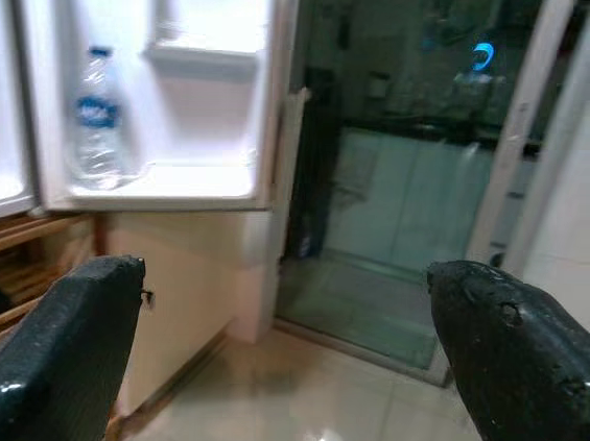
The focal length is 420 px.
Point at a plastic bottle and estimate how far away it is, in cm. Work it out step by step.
Location: (96, 166)
Edge pixels: (97, 47), (97, 189)
Size in pixels = 189 − 47 = 142 px
Real size ≈ 20.6 cm
Depth = focal length × real size ÷ size in pixels = 420 × 20.6 ÷ 142 = 60.9 cm
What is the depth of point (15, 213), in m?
0.66
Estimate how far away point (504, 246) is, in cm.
105.3
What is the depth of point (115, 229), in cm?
76.0
